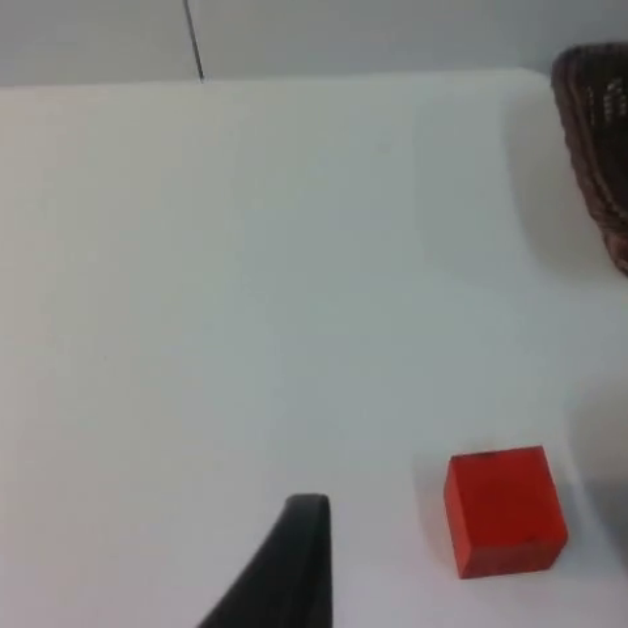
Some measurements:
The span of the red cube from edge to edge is 6 cm.
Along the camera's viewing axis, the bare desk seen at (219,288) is 54 cm out.
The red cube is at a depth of 39 cm.
